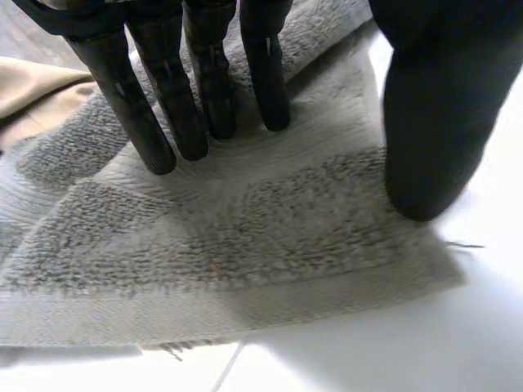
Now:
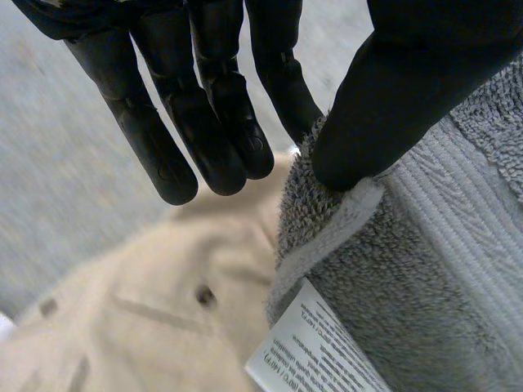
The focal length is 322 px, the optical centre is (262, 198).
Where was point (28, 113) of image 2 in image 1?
out of view
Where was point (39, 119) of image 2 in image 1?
out of view
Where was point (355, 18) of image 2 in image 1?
out of view
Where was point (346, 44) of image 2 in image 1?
out of view
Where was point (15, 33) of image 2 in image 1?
out of view
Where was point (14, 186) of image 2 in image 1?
out of view
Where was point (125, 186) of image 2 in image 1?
out of view
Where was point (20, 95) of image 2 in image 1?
out of view
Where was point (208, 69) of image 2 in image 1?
moved
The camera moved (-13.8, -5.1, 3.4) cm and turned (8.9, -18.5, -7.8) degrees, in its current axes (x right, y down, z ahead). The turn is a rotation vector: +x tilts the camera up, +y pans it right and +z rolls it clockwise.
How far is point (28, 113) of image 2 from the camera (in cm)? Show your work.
In image 1: out of view, so can't triangulate
Estimated depth ≈ 53.4 cm
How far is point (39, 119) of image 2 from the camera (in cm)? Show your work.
In image 1: out of view, so can't triangulate
Estimated depth ≈ 54.1 cm
